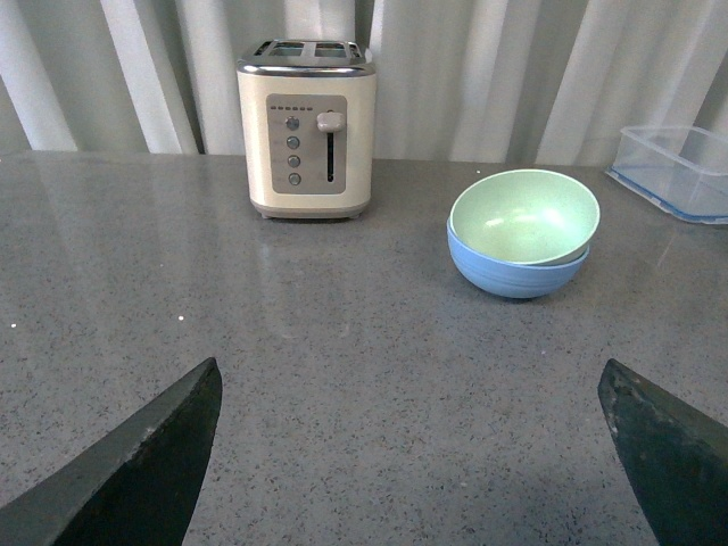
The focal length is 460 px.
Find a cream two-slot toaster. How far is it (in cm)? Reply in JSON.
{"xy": [307, 90], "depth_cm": 46.3}
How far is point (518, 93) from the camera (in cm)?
72.2
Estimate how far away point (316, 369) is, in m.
0.352
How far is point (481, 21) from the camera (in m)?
0.657
